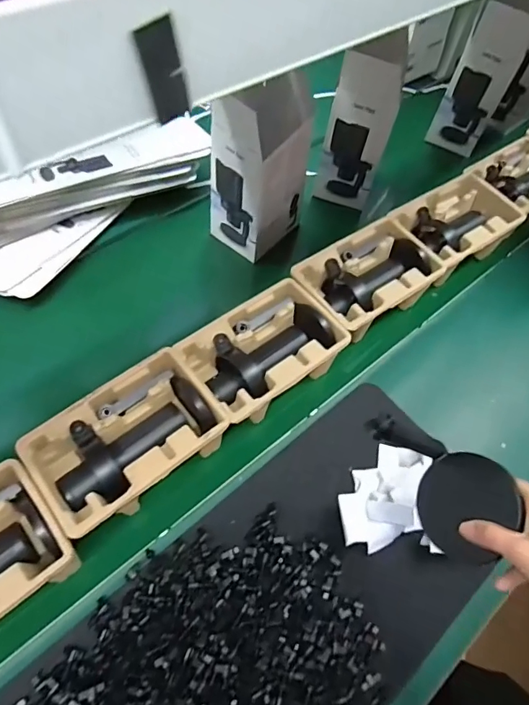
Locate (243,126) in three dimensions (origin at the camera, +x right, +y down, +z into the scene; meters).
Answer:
(-0.030, -0.327, 0.647)

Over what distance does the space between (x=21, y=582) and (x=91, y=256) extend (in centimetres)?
56.5

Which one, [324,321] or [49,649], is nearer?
[49,649]

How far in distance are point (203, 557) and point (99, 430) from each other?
20.5 cm

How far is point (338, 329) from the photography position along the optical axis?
2.182 ft

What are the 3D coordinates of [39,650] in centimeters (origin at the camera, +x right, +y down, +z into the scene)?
(-25.9, 34.3, 51.6)

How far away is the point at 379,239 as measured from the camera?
0.780 meters

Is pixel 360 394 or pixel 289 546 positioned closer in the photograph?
pixel 289 546

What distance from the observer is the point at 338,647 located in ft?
1.732

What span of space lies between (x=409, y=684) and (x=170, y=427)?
423 millimetres

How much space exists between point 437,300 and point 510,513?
54.5 centimetres

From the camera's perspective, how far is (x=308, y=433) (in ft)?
2.237

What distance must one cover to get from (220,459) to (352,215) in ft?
1.983

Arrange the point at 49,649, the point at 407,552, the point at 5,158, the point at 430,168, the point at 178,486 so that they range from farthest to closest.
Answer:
the point at 430,168, the point at 178,486, the point at 407,552, the point at 49,649, the point at 5,158

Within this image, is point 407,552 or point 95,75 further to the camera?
point 407,552

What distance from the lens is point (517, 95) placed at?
1.063 meters

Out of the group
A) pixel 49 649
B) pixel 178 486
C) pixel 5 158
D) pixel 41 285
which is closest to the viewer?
pixel 5 158

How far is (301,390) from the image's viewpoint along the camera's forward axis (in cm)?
73.1

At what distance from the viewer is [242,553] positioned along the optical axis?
58.1 cm

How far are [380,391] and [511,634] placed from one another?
729 mm

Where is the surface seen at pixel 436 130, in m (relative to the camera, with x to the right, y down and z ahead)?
(0.419, -0.541, 1.090)

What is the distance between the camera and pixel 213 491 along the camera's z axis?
26.11 inches

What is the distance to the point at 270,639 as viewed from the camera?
1.693 feet
